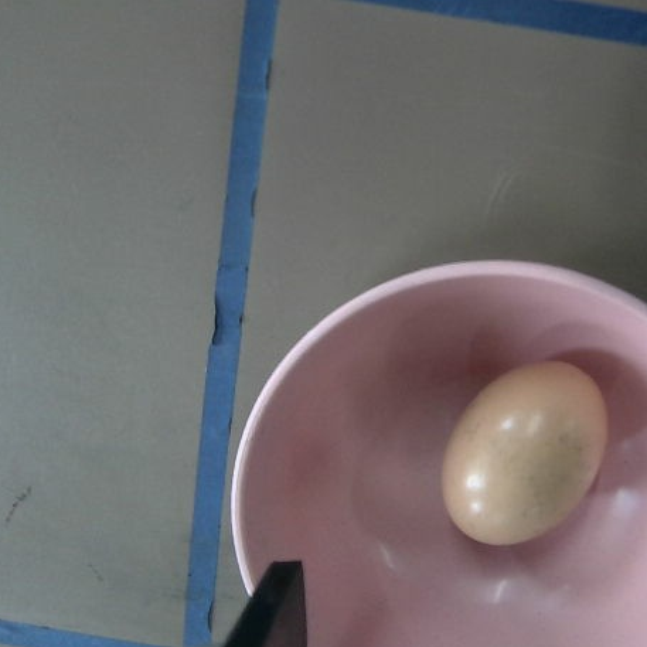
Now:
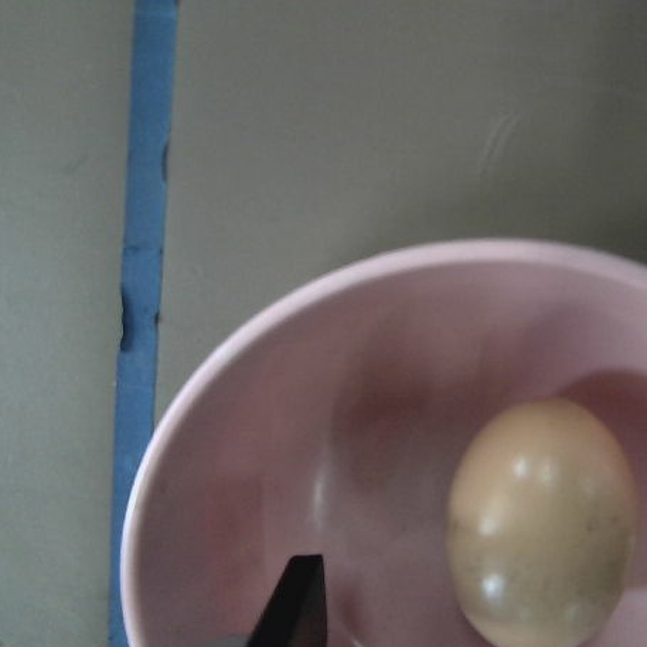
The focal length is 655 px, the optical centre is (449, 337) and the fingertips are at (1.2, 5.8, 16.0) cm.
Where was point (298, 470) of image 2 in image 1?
[348, 426]
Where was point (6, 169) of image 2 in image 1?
[133, 206]
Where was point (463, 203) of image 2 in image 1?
[476, 234]
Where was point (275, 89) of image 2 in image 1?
[337, 152]
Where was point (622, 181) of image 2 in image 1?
[595, 220]
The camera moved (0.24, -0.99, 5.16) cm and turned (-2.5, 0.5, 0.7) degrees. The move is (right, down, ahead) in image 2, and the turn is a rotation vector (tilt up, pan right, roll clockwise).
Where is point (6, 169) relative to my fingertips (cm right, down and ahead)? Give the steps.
In image 1: (133, 206)
Lens distortion: small
With the camera's turn undone = (133, 206) rotated by (2.5, -0.5, -0.7) degrees = (121, 179)
Parallax in x = 121 - 6 = 115 px
Pixels from centre = 121 - 449 = -328 px
Depth = (focal length × move right - pixels from centre × move ahead) / parallax = (655 × 0.24 - (-328) × 5.16) / 115 = (157.2 - (-1692.48)) / 115 = 1849.68 / 115 = 16.1 cm
Right of the camera = (x - centre x) × depth / focal length = (6 - 449) × 16.1 / 655 = -10.9 cm
Down from the camera = (y - centre y) × depth / focal length = (169 - 337) × 16.1 / 655 = -4.1 cm
Offset = (right, down, depth) - fingertips = (-10.9, -4.1, 16.1) - (1.2, 5.8, 16.0) = (-12.1, -9.9, 0.1) cm
Between the fingers? no
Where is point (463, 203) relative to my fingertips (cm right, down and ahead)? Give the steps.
In image 1: (476, 234)
Lens distortion: small
With the camera's turn undone = (476, 234) rotated by (2.5, -0.5, -0.7) degrees = (469, 204)
Parallax in x = 469 - 463 = 6 px, too small to triangulate
Depth ≈ 15.5 cm
Right of the camera = (x - centre x) × depth / focal length = (463 - 449) × 15.5 / 655 = 0.3 cm
Down from the camera = (y - centre y) × depth / focal length = (203 - 337) × 15.5 / 655 = -3.2 cm
Offset = (right, down, depth) - fingertips = (0.3, -3.2, 15.5) - (1.2, 5.8, 16.0) = (-0.9, -9.0, -0.5) cm
Between the fingers? no
